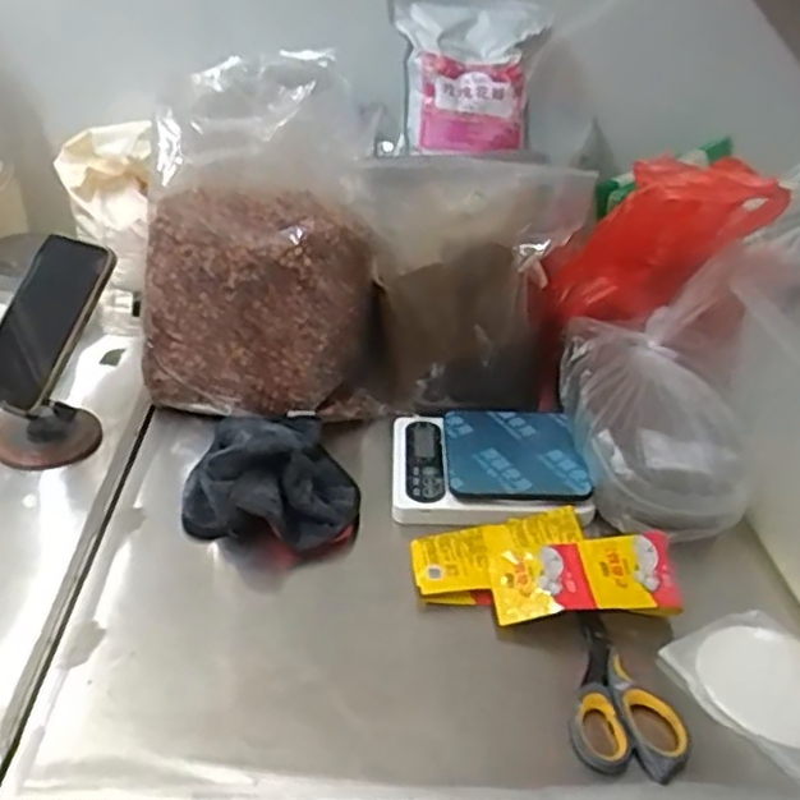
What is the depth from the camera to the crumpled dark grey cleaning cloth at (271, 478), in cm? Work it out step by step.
Edges: (182, 496), (361, 496)
Physical size across the line of sight ~ 15.4 cm
Size in the image = 361 - 182 = 179 px
Focal length ~ 800 px
Depth = focal length * physical size / size in the image = 800 * 15.4 / 179 = 68.8 cm
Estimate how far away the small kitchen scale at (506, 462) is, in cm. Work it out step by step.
Edges: (392, 477), (591, 477)
Physical size across the line of sight ~ 18.0 cm
Size in the image = 591 - 392 = 199 px
Depth = focal length * physical size / size in the image = 800 * 18.0 / 199 = 72.4 cm
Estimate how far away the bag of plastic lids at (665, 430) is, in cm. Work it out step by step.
Edges: (616, 324), (691, 541)
Physical size across the line of sight ~ 20.4 cm
Size in the image = sqrt((691 - 616)**2 + (541 - 324)**2) = 230 px
Depth = focal length * physical size / size in the image = 800 * 20.4 / 230 = 71.0 cm
